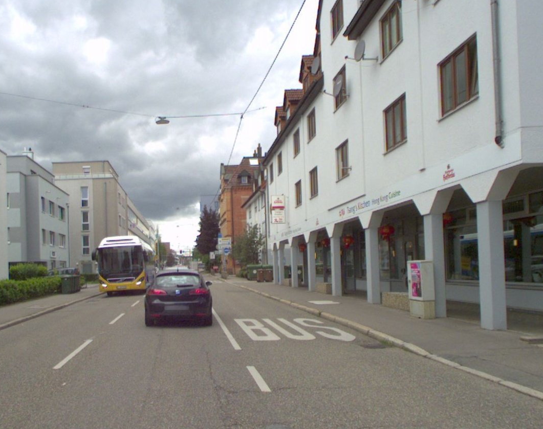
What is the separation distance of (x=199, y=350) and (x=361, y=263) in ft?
60.8

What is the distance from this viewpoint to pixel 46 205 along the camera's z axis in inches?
1624

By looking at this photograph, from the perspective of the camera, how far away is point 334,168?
830 inches

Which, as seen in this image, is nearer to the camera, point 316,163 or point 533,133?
point 533,133

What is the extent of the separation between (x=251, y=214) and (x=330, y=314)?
45.4 meters

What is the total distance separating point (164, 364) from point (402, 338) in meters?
4.82

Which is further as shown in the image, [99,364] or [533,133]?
[533,133]

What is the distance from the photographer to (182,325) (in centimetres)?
1226

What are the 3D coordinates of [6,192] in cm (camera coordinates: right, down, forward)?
(-1811, -160, 3139)

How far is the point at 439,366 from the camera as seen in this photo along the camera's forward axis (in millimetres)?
7838

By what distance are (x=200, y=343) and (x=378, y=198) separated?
895cm

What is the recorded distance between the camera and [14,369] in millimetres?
7000

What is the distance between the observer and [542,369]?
294 inches

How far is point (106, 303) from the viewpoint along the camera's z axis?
20.8 metres

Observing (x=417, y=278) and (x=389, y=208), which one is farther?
(x=389, y=208)

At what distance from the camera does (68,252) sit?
48547 mm

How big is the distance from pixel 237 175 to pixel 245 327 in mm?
56605

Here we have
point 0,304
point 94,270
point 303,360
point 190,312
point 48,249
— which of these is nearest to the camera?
point 303,360

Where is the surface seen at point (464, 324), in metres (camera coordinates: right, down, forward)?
(4.05, 2.41, 11.62)

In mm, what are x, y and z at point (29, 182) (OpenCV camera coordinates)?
(-20362, -2741, 38978)

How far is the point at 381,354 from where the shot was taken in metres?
8.74

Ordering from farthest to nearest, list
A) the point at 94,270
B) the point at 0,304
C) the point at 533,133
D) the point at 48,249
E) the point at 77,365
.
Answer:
the point at 94,270 > the point at 48,249 > the point at 0,304 > the point at 533,133 > the point at 77,365

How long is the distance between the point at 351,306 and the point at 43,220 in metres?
32.5
